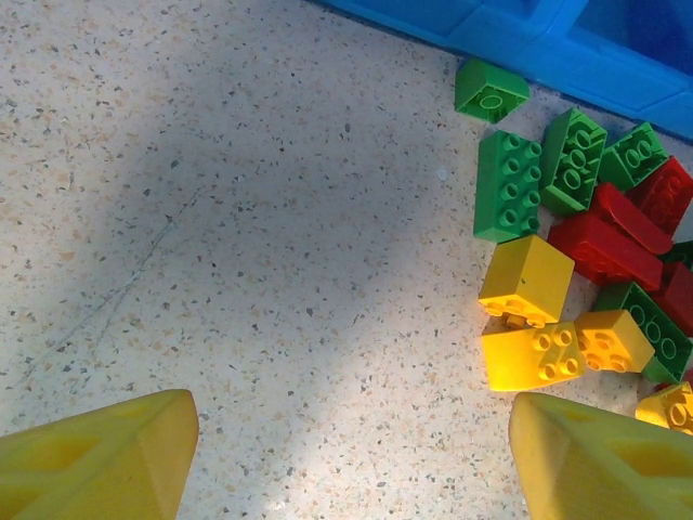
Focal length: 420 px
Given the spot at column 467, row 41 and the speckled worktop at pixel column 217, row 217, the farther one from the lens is the spot at column 467, row 41.
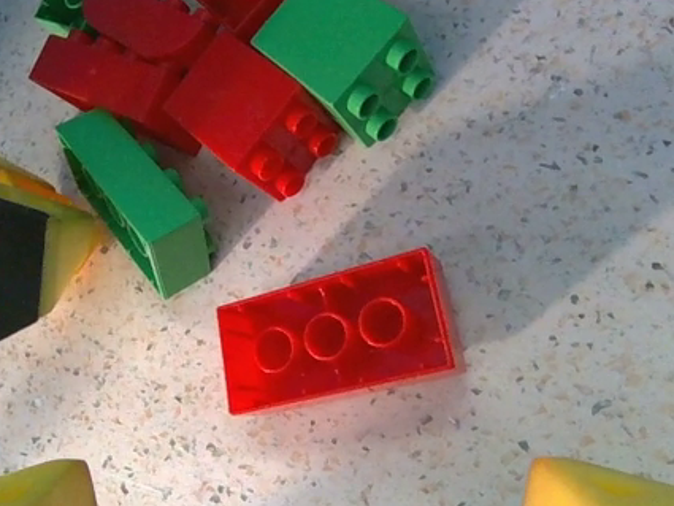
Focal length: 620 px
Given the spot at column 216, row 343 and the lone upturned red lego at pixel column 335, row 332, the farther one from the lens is the spot at column 216, row 343.
